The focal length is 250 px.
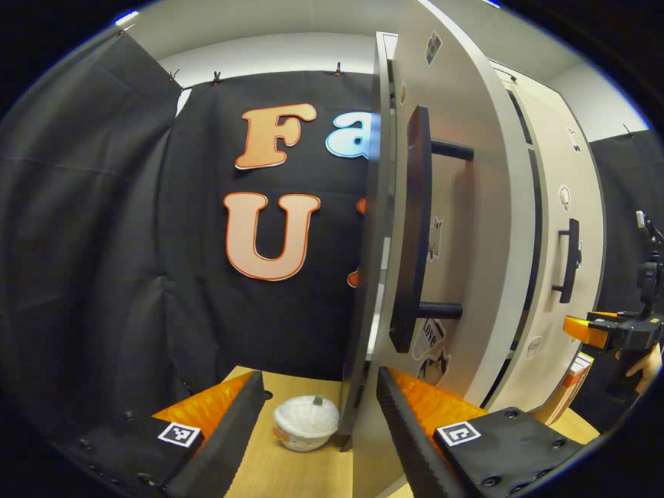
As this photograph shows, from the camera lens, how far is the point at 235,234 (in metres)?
0.750

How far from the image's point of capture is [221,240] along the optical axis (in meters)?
0.759

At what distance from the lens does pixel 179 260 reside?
722 mm

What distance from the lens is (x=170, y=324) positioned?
0.690m

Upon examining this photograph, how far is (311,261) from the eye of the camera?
74.6 centimetres

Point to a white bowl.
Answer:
[306, 422]

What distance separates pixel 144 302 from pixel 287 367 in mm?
562

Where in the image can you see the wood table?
[290, 488]

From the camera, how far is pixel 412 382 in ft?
0.389

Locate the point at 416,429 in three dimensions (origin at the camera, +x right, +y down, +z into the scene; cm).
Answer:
(3.7, 8.4, 7.0)

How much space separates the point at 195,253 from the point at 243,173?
0.358 m

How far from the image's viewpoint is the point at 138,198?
623mm

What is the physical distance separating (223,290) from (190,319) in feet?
0.605

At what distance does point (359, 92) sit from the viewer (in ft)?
2.461

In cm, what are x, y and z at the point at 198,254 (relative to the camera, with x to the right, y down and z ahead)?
(-46.6, 1.8, 76.1)

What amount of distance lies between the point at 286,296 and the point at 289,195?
36.7 centimetres
